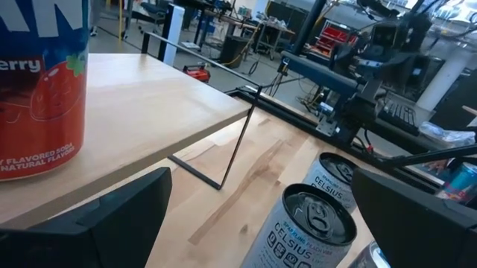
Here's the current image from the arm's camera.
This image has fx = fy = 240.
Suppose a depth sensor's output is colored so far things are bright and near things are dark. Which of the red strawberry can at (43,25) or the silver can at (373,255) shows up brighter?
the silver can
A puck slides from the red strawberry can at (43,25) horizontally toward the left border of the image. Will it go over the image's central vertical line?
no
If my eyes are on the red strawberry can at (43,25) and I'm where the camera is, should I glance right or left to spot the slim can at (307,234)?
right
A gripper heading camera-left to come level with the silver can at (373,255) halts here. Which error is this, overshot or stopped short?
overshot
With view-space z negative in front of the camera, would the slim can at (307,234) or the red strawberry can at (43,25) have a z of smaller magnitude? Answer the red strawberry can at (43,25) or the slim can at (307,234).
the red strawberry can
